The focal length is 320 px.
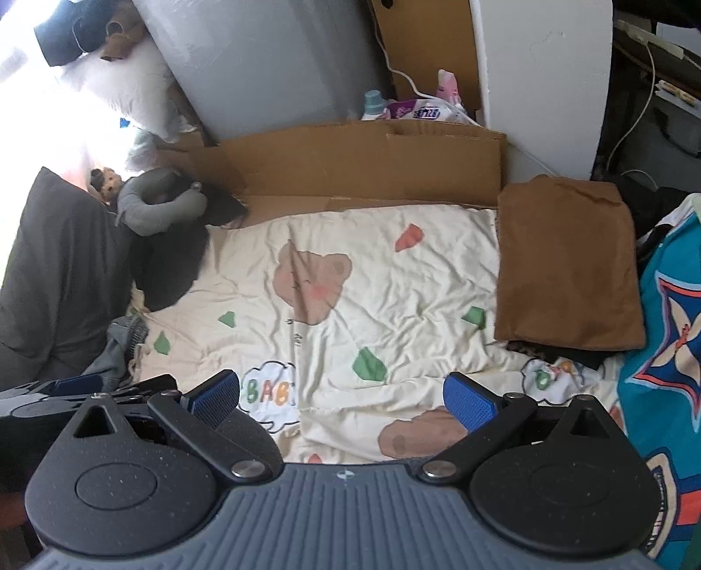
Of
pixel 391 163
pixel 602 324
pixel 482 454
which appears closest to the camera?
pixel 482 454

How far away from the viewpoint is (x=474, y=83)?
0.682m

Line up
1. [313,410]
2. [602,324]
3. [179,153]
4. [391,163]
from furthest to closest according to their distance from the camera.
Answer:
1. [179,153]
2. [391,163]
3. [313,410]
4. [602,324]

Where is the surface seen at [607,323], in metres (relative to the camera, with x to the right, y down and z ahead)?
(0.404, 0.042, 0.395)

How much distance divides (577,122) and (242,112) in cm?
76.2

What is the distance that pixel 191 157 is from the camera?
82.8 cm

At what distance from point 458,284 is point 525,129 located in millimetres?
331

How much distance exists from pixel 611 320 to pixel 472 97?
0.660 meters

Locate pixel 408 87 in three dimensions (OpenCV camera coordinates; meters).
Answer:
(0.158, -0.559, 0.740)

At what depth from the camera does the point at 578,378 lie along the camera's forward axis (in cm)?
43.7

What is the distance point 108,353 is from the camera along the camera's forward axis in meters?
0.658

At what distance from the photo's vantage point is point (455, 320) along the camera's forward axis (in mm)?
559

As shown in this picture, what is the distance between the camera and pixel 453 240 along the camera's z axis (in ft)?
2.132

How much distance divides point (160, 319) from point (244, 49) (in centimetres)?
68.9

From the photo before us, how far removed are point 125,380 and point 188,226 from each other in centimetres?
44.5

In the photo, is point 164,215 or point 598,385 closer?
point 598,385

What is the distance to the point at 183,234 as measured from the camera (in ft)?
2.581

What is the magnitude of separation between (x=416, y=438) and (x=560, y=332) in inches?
10.93

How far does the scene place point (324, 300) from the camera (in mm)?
660

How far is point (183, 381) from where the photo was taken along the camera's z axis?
656mm

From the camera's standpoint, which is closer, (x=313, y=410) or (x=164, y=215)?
(x=313, y=410)

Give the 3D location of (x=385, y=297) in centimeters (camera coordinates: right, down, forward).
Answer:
(6.9, 0.2, 62.8)
